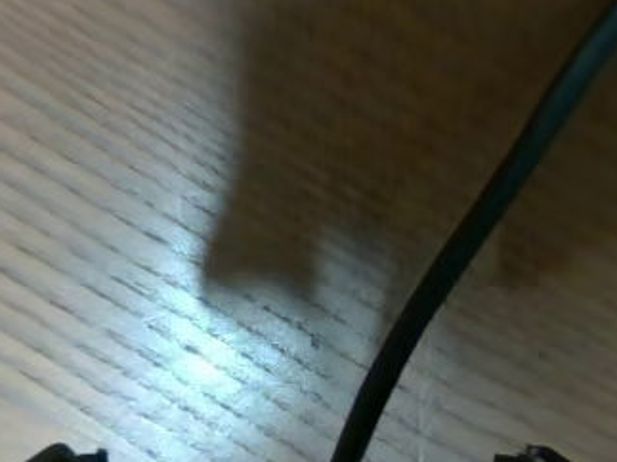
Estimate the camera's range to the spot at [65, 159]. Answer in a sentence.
The spot at [65, 159] lies at roughly 5.0 in from the camera.
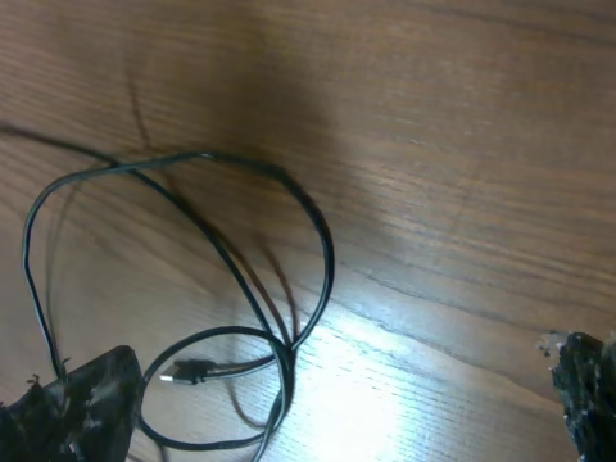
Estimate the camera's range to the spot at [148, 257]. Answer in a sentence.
The spot at [148, 257] lies at roughly 12.2 in from the camera.
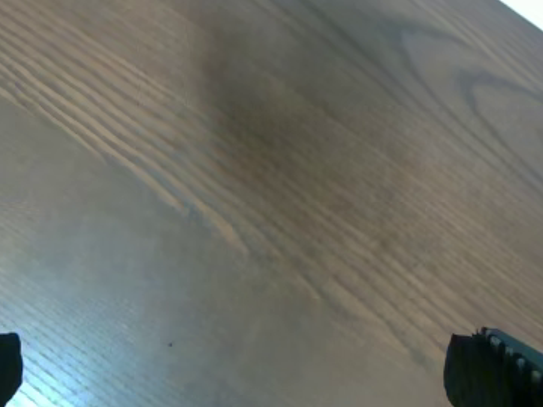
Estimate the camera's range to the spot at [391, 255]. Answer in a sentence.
The spot at [391, 255] lies at roughly 17.0 in from the camera.
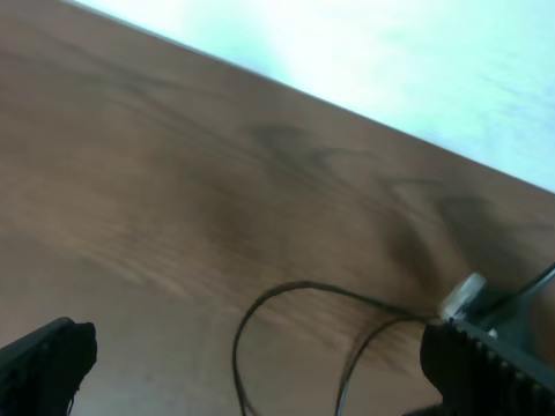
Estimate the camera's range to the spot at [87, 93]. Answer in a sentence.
The spot at [87, 93] lies at roughly 19.8 in from the camera.
